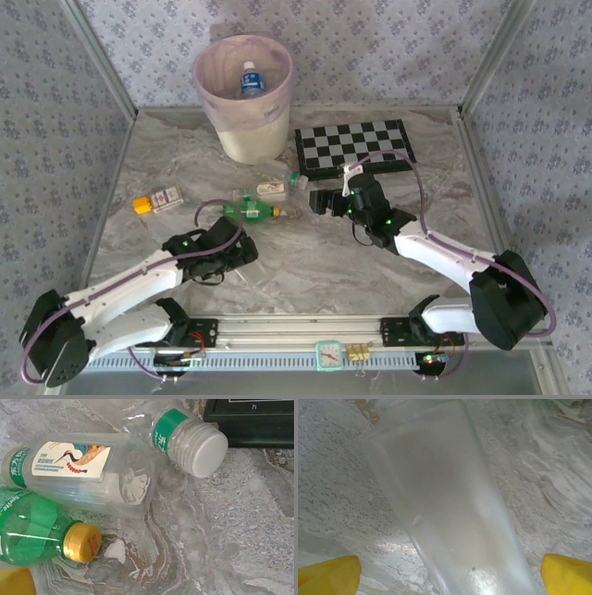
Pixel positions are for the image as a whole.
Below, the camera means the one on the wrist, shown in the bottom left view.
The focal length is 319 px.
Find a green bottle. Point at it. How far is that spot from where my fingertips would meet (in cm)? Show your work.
Where the fingertips would meet: pixel (191, 581), depth ≈ 9.3 cm
Green bottle: pixel (9, 522), depth ≈ 24.5 cm
Ahead = object depth − fingertip depth = 24.5 − 9.3 = 15.2 cm
Right of the fingertips ≈ -14.0 cm
Down from the fingertips ≈ 1.2 cm
Distance = √(ahead² + right² + down²) = √(15.2² + (-14.0)² + 1.2²) = 20.7 cm
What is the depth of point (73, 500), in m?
0.247
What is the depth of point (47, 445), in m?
0.267
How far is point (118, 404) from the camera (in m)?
0.268
